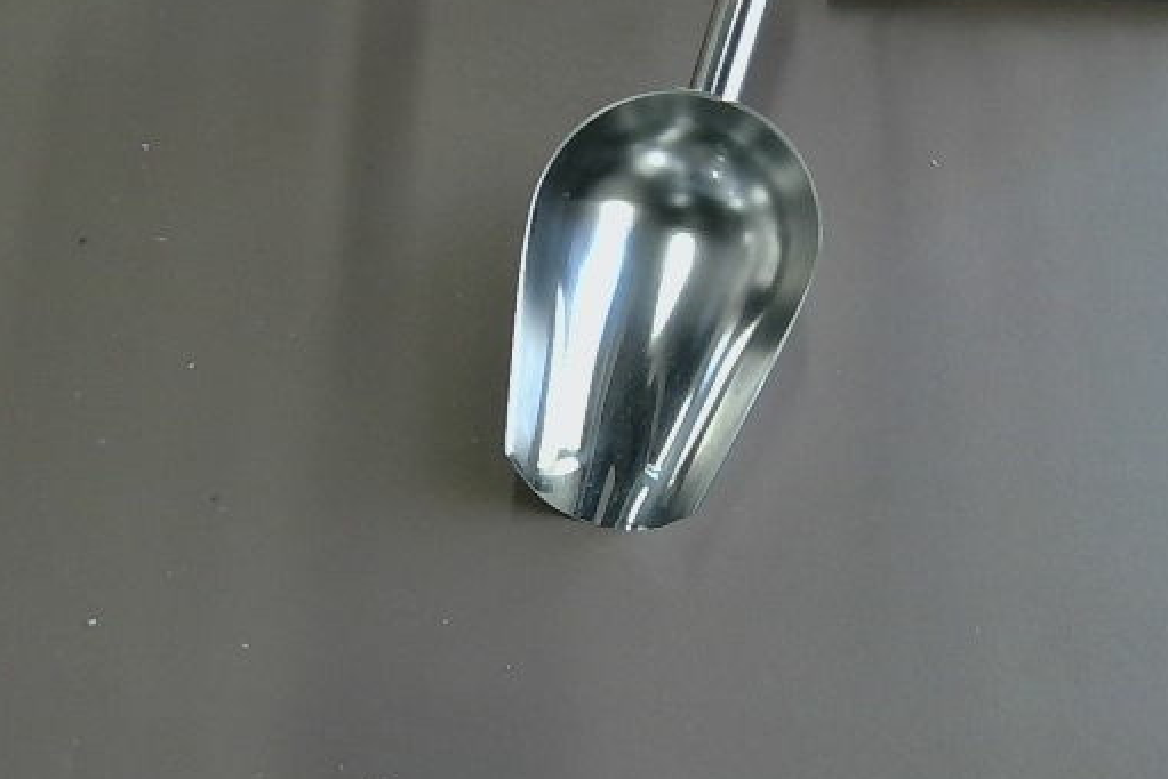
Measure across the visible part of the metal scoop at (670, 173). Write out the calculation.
Real size ≈ 8.9 cm
Edges: (576, 130), (820, 241)
Size in the image = √((820 - 576)² + (241 - 130)²) = 268 px
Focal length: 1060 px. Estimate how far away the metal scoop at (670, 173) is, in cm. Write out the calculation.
Depth = focal length · real size / size in the image = 1060 · 8.9 / 268 = 35.2 cm
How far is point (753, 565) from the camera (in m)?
0.364
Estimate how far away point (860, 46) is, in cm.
40.7
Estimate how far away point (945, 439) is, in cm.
37.1
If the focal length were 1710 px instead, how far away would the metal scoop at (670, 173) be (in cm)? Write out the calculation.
Depth = focal length · real size / size in the image = 1710 · 8.9 / 268 = 56.8 cm
